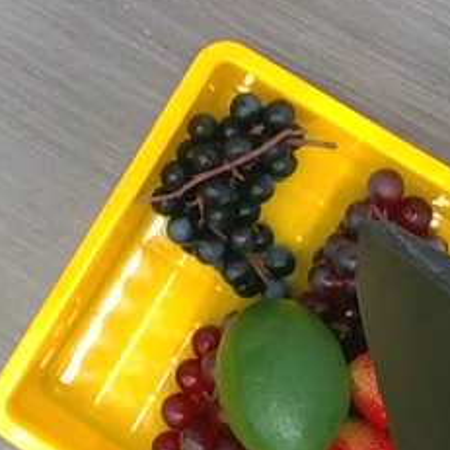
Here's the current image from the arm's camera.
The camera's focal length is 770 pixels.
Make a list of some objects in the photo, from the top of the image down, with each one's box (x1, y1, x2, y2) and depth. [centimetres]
- red grape bunch: [152, 94, 329, 298]; 42.1 cm
- red grape bunch: [300, 168, 446, 360]; 41.6 cm

